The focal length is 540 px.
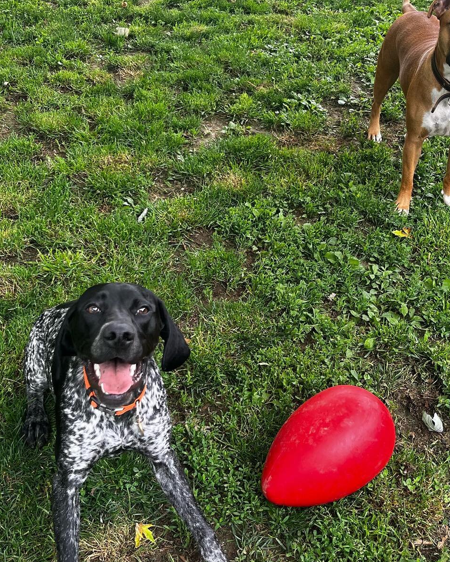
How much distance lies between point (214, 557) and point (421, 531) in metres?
0.98

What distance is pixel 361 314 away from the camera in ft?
11.4

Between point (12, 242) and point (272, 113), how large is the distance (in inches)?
105

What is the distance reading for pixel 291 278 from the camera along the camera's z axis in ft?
12.0

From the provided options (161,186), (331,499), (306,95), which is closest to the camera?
(331,499)

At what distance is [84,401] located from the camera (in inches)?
98.8

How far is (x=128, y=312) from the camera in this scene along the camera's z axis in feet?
7.93

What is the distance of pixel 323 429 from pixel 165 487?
0.82 m

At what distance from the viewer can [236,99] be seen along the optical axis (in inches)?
208

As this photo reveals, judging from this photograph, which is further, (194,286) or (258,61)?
(258,61)

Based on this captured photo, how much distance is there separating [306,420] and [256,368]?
2.33 feet

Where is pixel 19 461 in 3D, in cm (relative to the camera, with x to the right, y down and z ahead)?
(-102, 89, 275)

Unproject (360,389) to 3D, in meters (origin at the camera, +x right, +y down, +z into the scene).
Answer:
(0.66, 0.53, 2.63)

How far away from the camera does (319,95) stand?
5365 millimetres

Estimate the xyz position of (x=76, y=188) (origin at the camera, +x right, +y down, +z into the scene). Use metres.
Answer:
(-1.18, -0.74, 4.26)

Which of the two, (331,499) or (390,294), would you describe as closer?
(331,499)

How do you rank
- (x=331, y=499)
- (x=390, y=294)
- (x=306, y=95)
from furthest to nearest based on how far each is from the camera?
1. (x=306, y=95)
2. (x=390, y=294)
3. (x=331, y=499)

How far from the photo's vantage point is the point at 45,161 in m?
4.47

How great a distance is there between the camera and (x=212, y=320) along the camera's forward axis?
342cm

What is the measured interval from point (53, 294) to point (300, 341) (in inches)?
62.9

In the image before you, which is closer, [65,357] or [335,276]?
[65,357]

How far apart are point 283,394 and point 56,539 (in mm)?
1317

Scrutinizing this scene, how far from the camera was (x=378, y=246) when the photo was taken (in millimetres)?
3868
